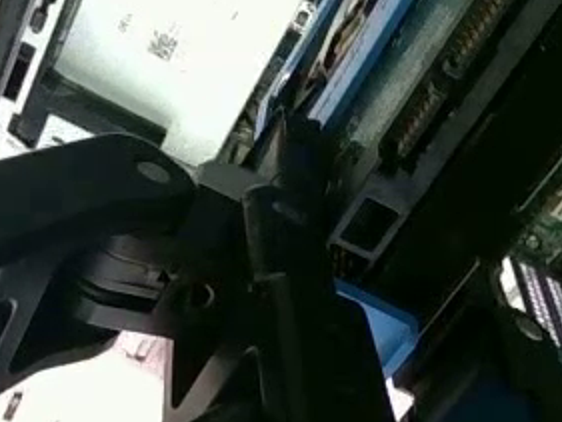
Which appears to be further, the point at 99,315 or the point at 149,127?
the point at 149,127

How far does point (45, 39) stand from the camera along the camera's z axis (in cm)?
31.7

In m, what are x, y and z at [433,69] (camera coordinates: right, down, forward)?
(0.023, -0.021, 0.118)

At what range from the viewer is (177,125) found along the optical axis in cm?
34.1

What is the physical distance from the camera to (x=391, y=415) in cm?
8.2

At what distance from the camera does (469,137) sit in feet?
0.391

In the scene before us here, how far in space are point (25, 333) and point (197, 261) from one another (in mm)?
25

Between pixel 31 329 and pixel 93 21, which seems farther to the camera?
pixel 93 21

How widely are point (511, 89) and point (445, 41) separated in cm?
1.2

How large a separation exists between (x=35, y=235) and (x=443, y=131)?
0.062 m

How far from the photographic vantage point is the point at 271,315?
3.56 inches

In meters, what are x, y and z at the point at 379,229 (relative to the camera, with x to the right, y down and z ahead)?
(0.016, 0.003, 0.127)

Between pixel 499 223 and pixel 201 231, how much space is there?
4.7 centimetres

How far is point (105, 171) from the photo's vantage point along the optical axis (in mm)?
104

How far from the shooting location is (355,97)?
0.150 meters

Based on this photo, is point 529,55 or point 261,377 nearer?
point 261,377

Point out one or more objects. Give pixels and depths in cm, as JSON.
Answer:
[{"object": "disk", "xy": [521, 3], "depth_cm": 11.0}]

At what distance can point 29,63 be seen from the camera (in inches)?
12.70
